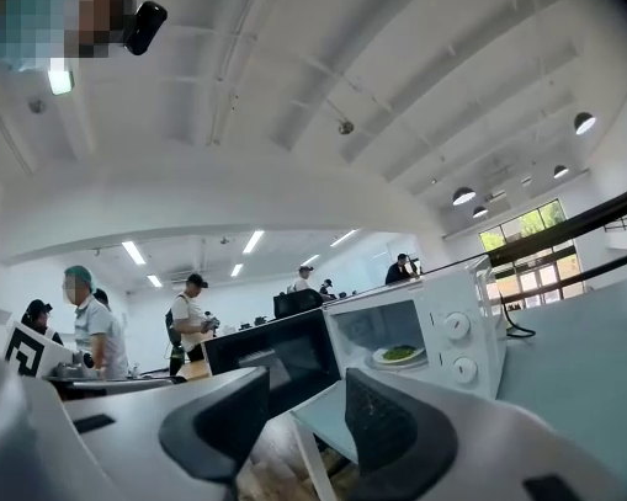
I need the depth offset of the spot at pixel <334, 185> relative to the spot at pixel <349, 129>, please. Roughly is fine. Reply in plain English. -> The camera's distance to the spot at pixel <334, 185> is greater than its distance to the spot at pixel <349, 129> by 1.3 meters.
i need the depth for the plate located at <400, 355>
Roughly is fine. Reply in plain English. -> The plate located at <400, 355> has a depth from the camera of 0.4 meters.
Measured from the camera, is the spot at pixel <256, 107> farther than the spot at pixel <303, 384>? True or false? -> true
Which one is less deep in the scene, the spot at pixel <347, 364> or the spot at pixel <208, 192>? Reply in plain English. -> The spot at pixel <347, 364> and the spot at pixel <208, 192> differ in depth, and the closer of them is the spot at pixel <347, 364>.
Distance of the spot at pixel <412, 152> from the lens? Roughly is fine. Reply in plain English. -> The spot at pixel <412, 152> has a depth from the camera of 3.7 meters.
